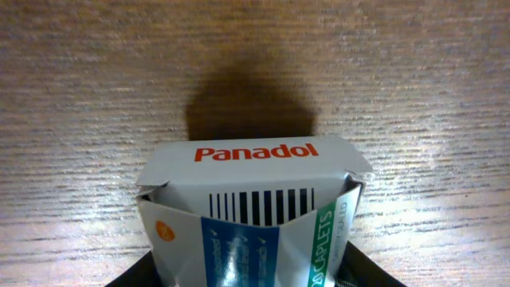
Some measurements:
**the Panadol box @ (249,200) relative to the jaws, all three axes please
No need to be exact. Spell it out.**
zero centimetres to the left, then four centimetres up, then three centimetres back

